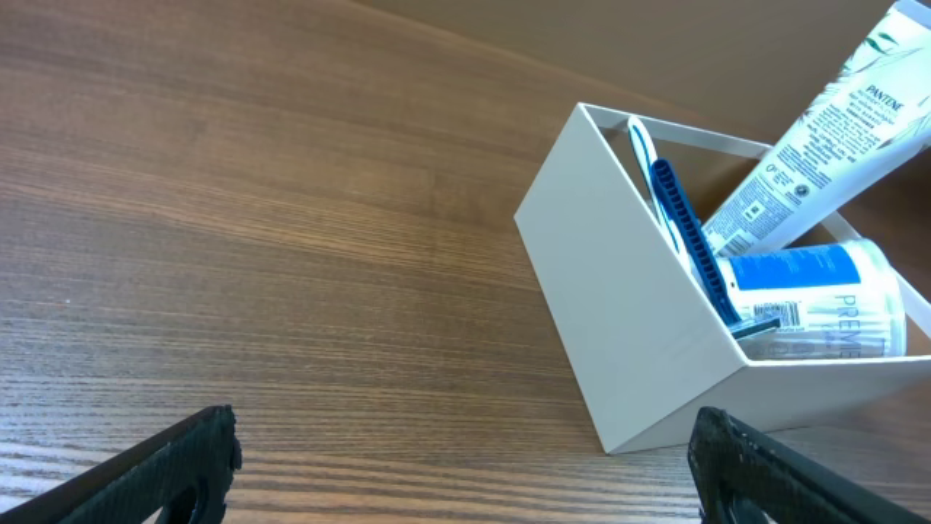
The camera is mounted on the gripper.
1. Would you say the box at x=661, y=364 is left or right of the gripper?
right
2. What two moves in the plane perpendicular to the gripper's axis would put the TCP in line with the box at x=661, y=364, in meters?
0.09 right; 0.07 down
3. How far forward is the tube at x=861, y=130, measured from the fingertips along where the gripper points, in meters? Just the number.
0.21
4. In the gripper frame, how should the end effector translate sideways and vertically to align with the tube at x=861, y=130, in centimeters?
23 right; 2 up
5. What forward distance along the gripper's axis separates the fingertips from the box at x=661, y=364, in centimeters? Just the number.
11
